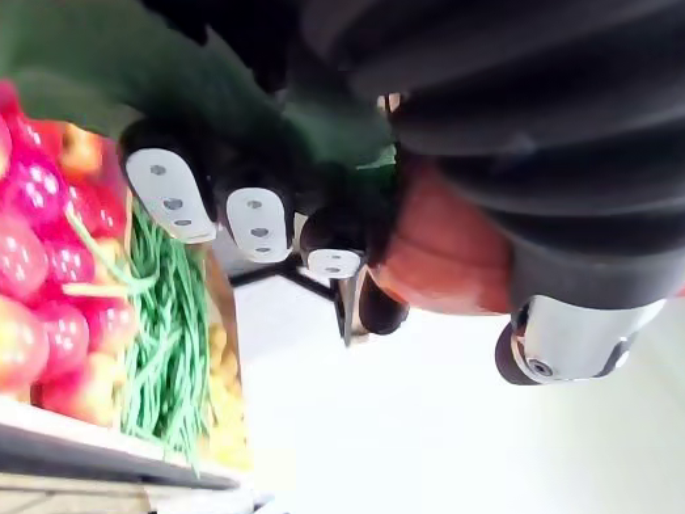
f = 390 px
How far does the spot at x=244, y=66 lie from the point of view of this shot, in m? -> 0.082 meters
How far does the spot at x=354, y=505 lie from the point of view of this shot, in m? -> 1.027 meters
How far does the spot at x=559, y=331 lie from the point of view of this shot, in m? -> 0.086 meters
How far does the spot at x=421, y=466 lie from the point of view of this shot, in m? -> 1.049 meters
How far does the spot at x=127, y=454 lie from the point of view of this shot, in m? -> 0.354 meters
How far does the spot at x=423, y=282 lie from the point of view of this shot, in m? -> 0.110 meters
